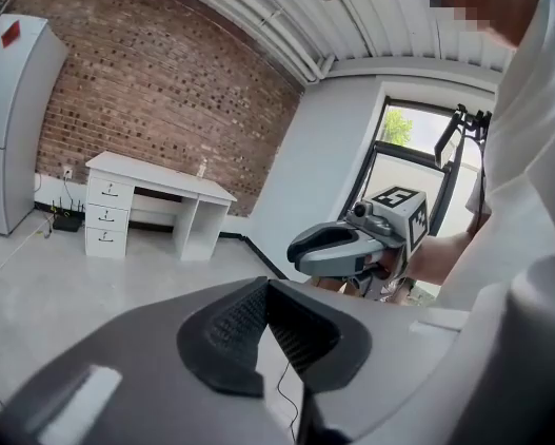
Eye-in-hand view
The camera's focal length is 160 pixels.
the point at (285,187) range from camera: 6.9 ft
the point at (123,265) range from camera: 3.2 ft
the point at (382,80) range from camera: 4.1 ft
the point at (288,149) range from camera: 7.0 ft
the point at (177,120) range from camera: 4.1 ft
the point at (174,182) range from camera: 3.7 ft
